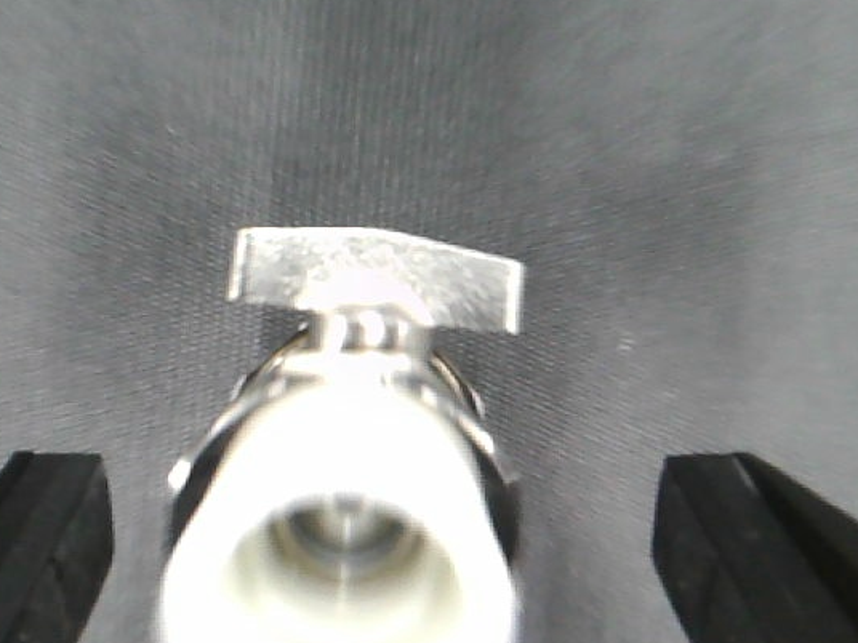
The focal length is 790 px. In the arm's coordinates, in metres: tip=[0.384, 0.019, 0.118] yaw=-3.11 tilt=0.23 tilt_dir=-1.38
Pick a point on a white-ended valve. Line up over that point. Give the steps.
White-ended valve: at (341, 576)
Where the gripper would land: (384, 493)
Offset right in the image ≈ -0.007 m
Offset up in the image ≈ -0.020 m
Image right, in the arm's axes = (cos(yaw), sin(yaw)) = (cos(-3.11), sin(-3.11)) = (-1.000, -0.032)
Image up, in the arm's axes = (-sin(yaw), cos(yaw)) = (0.032, -1.000)
Move = offset right * image right + offset up * image up = -0.007 * (-1.000, -0.032) + (-0.020) * (0.032, -1.000) = (0.006, 0.020) m
Target = tip + move = (0.384, 0.019) + (0.006, 0.020) = (0.390, 0.039) m
Distance to move = sqrt(0.006^2 + 0.020^2) = 0.021 m
Lined up to begin with (within 0.02 m)? 0.021 >= 0.02, so no
